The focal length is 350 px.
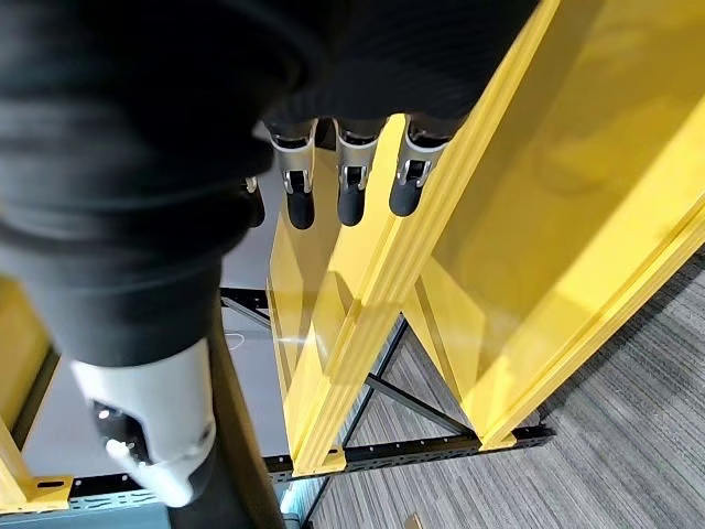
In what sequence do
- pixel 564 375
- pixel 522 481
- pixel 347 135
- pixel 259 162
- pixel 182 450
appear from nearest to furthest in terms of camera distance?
1. pixel 259 162
2. pixel 182 450
3. pixel 347 135
4. pixel 564 375
5. pixel 522 481

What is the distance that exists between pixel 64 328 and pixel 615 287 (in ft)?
1.781

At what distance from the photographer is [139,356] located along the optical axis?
0.222 feet

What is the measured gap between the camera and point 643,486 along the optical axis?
20.13 inches

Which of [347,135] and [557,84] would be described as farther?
[557,84]

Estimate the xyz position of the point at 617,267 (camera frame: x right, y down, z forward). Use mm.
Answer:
(346, -18, 429)

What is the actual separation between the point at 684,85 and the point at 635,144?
0.225ft

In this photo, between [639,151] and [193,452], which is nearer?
[193,452]

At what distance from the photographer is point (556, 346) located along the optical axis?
1.636 ft

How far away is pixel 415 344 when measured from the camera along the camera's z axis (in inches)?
37.15

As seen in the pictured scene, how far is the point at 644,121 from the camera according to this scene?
0.393m

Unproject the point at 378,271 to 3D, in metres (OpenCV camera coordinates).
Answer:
(0.034, -0.008, 0.275)

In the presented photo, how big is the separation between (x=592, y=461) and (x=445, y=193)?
60.2 cm

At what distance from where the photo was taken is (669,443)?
48.6cm

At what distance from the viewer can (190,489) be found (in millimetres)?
98

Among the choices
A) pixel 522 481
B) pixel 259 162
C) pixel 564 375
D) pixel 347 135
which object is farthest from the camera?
pixel 522 481

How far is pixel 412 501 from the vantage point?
1019 mm

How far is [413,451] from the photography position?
0.573m

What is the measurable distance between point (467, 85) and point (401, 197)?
7.9 centimetres

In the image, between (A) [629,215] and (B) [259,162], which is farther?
(A) [629,215]

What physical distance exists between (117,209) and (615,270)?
53.5 cm

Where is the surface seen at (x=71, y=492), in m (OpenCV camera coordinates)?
(-0.336, 0.267, 0.444)

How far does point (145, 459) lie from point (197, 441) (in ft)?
0.039
